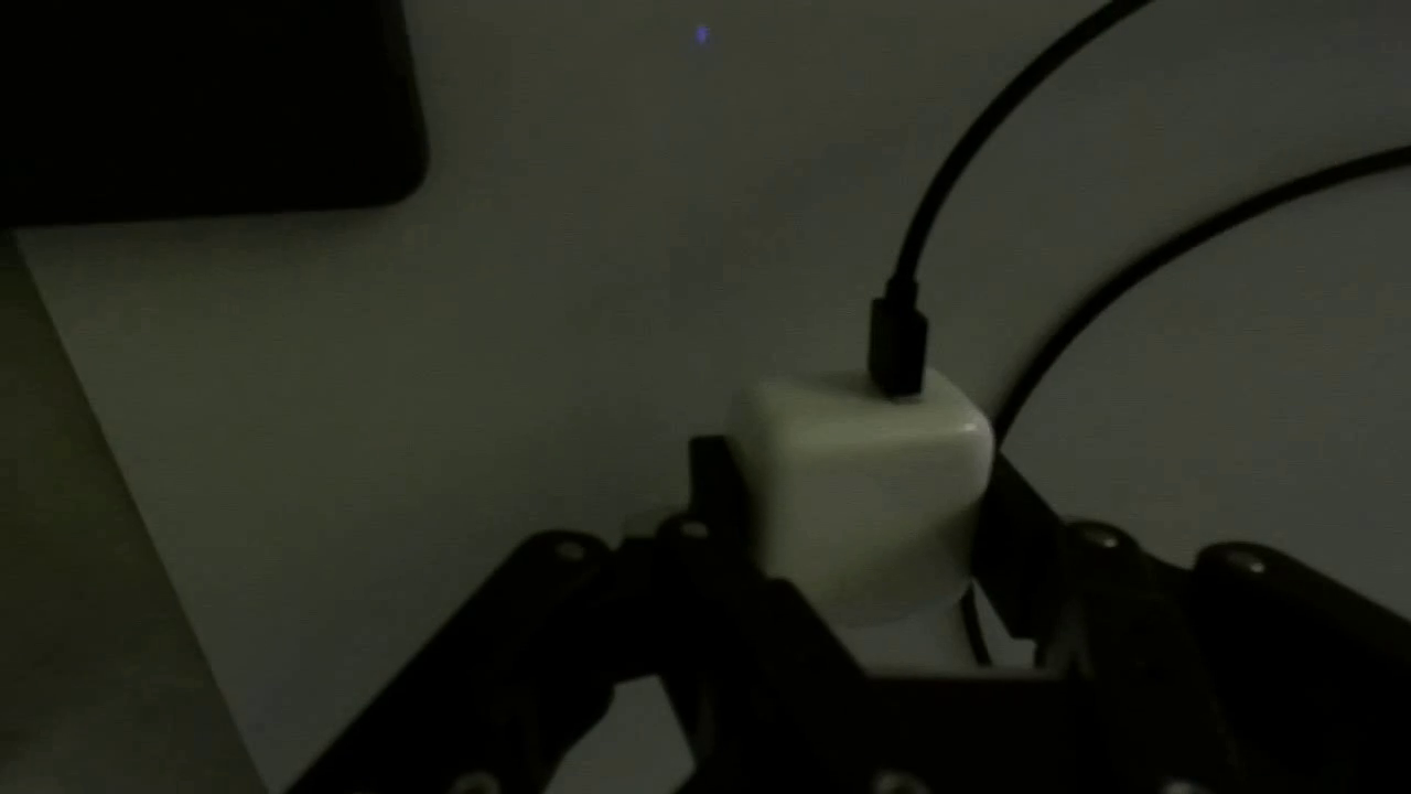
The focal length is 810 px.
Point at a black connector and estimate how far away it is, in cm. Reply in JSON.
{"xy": [898, 323], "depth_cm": 13.7}
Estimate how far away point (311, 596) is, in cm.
23.3
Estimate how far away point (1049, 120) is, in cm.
17.1
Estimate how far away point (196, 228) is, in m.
0.196
